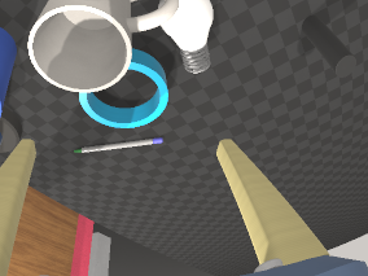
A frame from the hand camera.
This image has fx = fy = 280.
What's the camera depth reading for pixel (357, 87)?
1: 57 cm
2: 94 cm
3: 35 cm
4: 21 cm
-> 3
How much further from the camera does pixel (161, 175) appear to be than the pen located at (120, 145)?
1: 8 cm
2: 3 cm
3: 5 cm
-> 1
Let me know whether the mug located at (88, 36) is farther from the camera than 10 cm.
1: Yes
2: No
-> 1
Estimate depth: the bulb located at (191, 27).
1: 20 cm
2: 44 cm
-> 1
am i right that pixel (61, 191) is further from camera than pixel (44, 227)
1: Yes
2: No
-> 2
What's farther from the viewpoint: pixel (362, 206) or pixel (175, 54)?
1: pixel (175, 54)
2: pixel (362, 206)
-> 2
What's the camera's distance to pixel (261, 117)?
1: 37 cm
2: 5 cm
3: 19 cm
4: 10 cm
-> 1
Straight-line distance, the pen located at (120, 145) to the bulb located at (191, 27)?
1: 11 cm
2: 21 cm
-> 2
